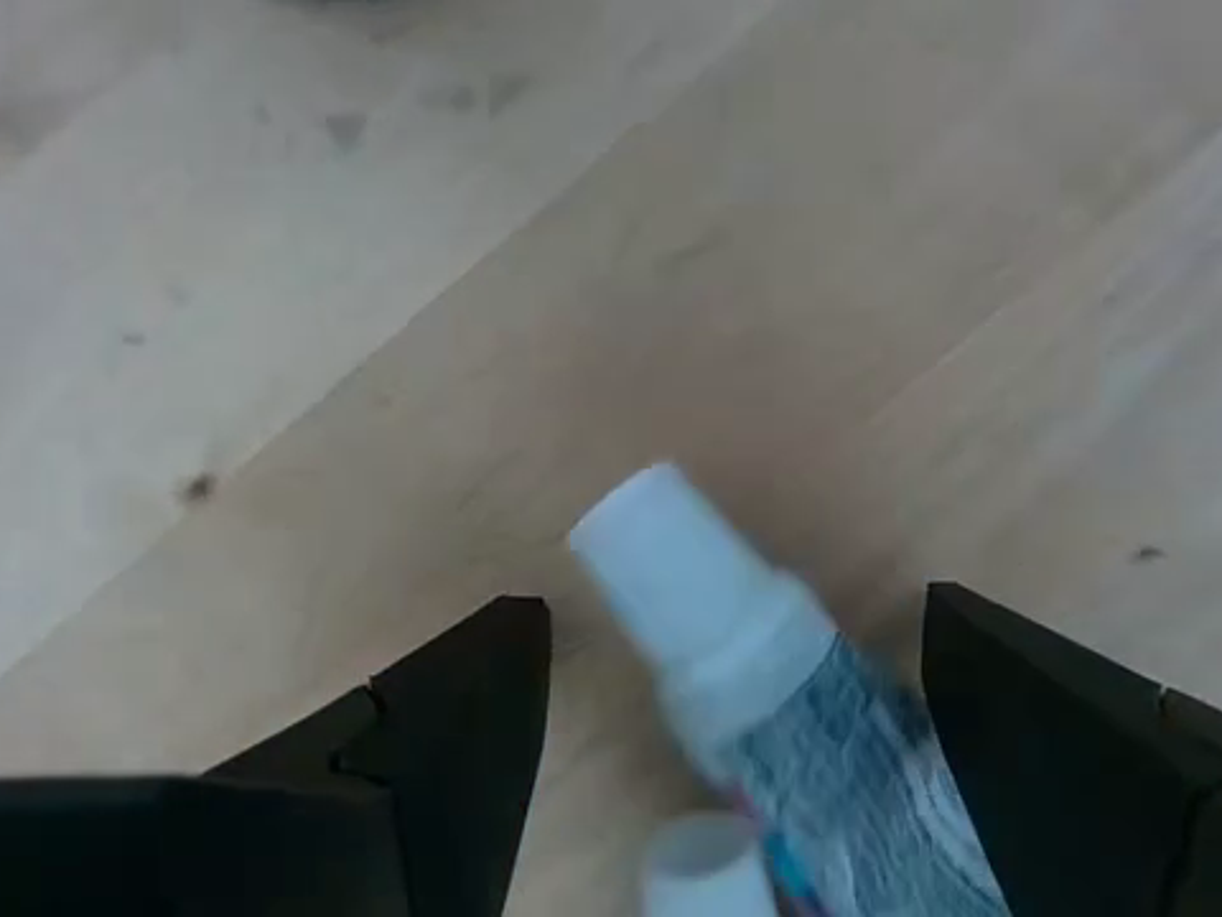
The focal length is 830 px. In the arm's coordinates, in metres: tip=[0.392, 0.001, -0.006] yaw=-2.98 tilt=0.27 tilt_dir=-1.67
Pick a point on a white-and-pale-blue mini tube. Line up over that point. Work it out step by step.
White-and-pale-blue mini tube: at (726, 648)
Spot straight below the gripper: (735, 611)
Gap right in the image ≈ -0.001 m
Gap up in the image ≈ -0.003 m
Image right, in the arm's axes = (cos(yaw), sin(yaw)) = (cos(-2.98), sin(-2.98)) = (-0.987, -0.161)
Image up, in the arm's axes = (-sin(yaw), cos(yaw)) = (0.161, -0.987)
Move = gap right × image right + gap up × image up = -0.001 × (-0.987, -0.161) + (-0.003) × (0.161, -0.987) = (0.001, 0.003) m
New position = tip + move = (0.392, 0.001) + (0.001, 0.003) = (0.393, 0.004) m
Length of the move = √(0.001² + 0.003²) = 0.003 m
Lined up to begin with (within 0.02 m)? 0.003 < 0.02, so yes
